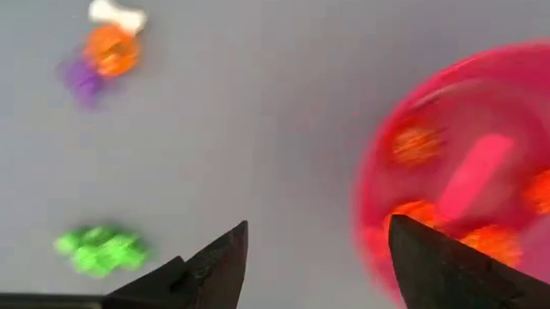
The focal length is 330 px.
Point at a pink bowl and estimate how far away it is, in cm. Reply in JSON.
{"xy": [521, 92], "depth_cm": 15.1}
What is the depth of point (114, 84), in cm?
17.9
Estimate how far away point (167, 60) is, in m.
0.17
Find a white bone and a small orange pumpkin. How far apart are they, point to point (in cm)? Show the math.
White bone: at (107, 11), depth ≈ 16.5 cm
Small orange pumpkin: at (111, 51), depth ≈ 16.7 cm
Offset across the image ≈ 2.0 cm
Depth offset = 16.7 - 16.5 = 0.2 cm
Distance = √(offset across the image² + depth offset²) = √(2.0² + 0.2²) = 2.0 cm
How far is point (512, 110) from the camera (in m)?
0.16
